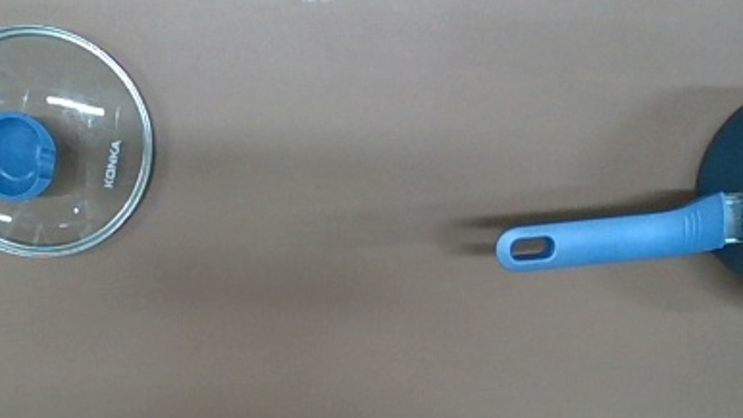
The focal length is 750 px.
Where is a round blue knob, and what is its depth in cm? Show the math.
Location: (14, 162)
Endpoints: (13, 112), (13, 199)
Size in the image = 199 - 112 = 87 px
Real size ≈ 5.8 cm
Distance = focal length · real size / size in the image = 750 · 5.8 / 87 = 50.0 cm
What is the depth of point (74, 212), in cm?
55.4
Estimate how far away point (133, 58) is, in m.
0.536
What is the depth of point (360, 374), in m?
0.587
